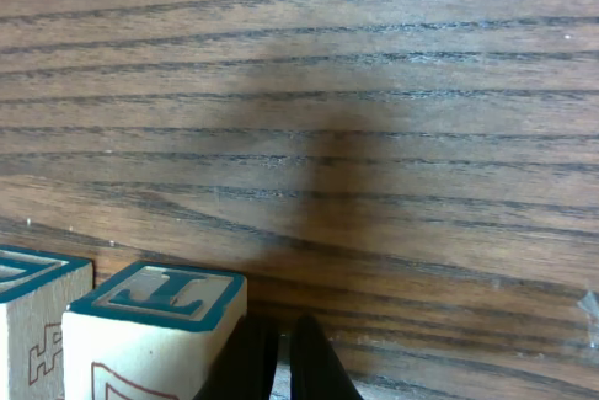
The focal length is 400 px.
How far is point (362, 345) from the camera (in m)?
0.096
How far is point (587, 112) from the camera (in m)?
0.082
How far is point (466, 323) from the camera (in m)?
0.091
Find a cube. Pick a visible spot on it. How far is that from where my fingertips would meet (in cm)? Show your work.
Where the fingertips would meet: at (265, 337), depth ≈ 9.5 cm
Cube: at (149, 325), depth ≈ 7.3 cm
Ahead = object depth − fingertip depth = 7.3 − 9.5 = -2.2 cm
Right of the fingertips ≈ -2.1 cm
Down from the fingertips ≈ -1.0 cm
Distance = √(ahead² + right² + down²) = √((-2.2)² + (-2.1)² + (-1.0)²) = 3.2 cm
